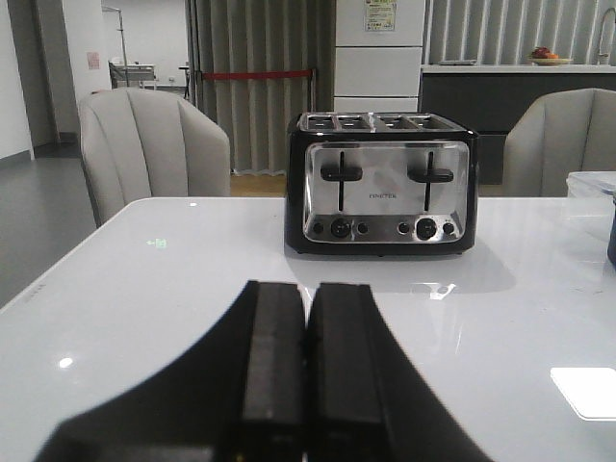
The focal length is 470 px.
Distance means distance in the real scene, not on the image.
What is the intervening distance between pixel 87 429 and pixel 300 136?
566 mm

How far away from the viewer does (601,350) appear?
0.451 meters

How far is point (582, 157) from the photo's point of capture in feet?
5.376

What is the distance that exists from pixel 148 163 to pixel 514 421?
1416mm

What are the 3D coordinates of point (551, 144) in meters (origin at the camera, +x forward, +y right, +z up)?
(1.639, 0.830, 0.229)

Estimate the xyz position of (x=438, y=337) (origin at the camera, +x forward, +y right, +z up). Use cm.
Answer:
(47.3, 12.9, -12.5)

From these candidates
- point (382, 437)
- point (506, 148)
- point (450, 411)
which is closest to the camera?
point (382, 437)

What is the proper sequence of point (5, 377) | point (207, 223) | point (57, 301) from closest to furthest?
1. point (5, 377)
2. point (57, 301)
3. point (207, 223)

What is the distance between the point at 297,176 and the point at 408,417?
55.1cm

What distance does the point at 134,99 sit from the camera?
152.6cm

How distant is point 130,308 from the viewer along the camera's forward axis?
0.529m

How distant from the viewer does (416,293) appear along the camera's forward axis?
559mm

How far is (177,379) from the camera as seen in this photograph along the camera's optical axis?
0.075 meters

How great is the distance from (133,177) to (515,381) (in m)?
1.370

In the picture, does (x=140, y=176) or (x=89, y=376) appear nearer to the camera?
(x=89, y=376)

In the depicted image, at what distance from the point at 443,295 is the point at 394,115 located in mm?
334

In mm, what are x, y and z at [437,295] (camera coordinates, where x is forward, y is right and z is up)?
(554, 150, -97)

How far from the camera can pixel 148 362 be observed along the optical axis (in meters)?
0.437

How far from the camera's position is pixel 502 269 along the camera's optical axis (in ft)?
2.033

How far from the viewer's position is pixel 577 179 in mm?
790

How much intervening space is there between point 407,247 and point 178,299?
30.1 centimetres

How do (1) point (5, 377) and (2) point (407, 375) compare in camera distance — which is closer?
(2) point (407, 375)
